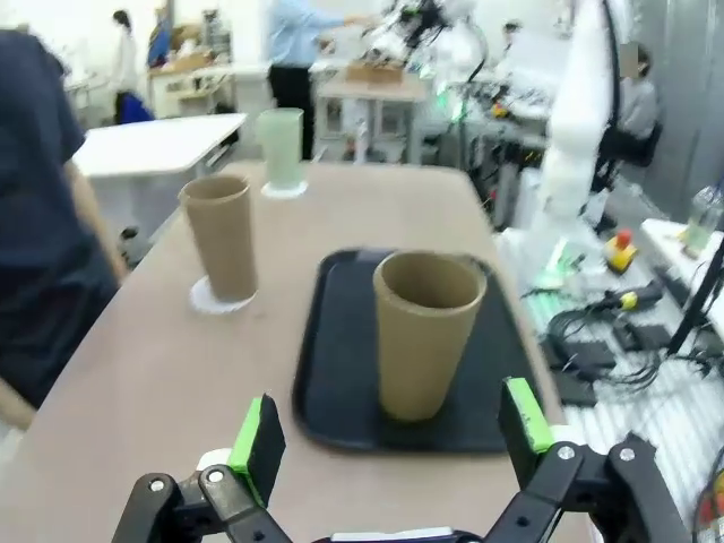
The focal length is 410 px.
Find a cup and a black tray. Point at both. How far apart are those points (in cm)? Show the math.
Cup: pixel (428, 293), depth: about 37.2 cm
Black tray: pixel (337, 412), depth: about 40.0 cm
Gap across the image: about 14.9 cm
Depth gap = 40.0 - 37.2 = 2.8 cm
Distance = sqrt(gap across the image^2 + depth gap^2) = sqrt(14.9^2 + 2.8^2) = 15.2 cm
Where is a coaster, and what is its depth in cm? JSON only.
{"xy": [205, 302], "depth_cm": 53.4}
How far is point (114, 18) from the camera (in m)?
3.145
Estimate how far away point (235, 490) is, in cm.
8.6
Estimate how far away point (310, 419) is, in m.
0.393
